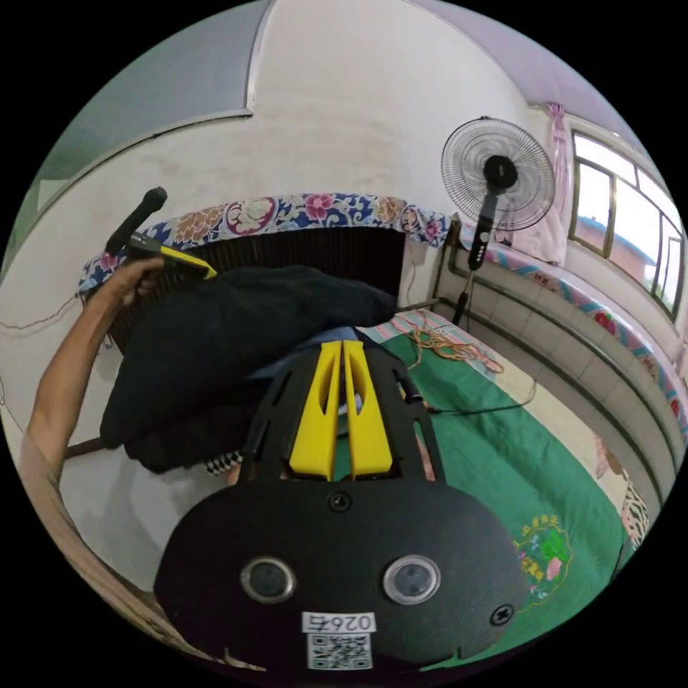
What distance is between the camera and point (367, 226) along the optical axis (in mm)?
791

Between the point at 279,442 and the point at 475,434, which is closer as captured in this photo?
the point at 279,442

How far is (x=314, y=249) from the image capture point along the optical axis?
75.7 centimetres

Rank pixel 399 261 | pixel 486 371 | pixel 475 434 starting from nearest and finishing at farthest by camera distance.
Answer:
pixel 475 434 → pixel 486 371 → pixel 399 261

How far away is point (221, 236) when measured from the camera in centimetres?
53.8

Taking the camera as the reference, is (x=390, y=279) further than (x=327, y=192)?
Yes

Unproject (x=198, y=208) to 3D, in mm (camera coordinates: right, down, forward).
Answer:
(-514, -484, 484)

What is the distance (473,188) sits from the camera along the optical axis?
0.603 meters

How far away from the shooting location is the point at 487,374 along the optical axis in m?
0.662

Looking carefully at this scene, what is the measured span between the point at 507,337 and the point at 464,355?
65.7 cm

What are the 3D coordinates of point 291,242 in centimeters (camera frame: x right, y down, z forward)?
(-21.1, -40.9, 70.0)

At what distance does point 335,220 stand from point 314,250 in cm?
14.9

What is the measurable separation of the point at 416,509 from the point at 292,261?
841mm

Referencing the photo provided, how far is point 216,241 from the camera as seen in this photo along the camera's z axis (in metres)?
0.564

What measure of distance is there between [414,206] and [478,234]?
1.142 feet

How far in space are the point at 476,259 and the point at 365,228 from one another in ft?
1.940

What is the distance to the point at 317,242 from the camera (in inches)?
29.33

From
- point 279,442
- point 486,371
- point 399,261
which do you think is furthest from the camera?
point 399,261

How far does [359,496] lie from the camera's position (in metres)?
0.045

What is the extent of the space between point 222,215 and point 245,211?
0.079 meters

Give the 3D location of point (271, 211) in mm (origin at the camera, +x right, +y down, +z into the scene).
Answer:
(-256, -475, 576)

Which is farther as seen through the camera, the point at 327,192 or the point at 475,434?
the point at 327,192

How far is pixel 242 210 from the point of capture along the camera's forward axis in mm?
528
